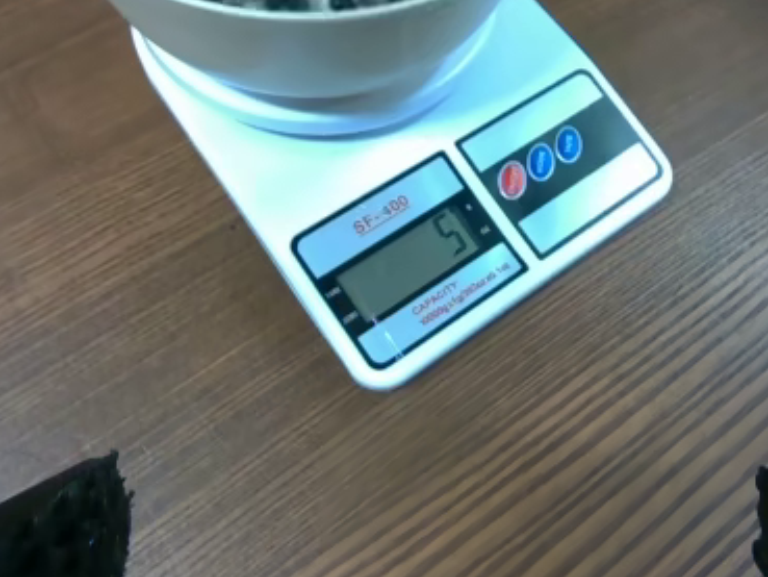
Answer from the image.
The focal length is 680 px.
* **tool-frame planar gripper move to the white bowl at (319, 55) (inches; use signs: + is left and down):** (1.5, -1.6)
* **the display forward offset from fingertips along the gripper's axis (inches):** 5.6
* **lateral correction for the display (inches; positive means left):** 0.8
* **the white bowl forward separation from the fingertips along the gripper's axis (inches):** 4.8
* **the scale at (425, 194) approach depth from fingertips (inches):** 6.4
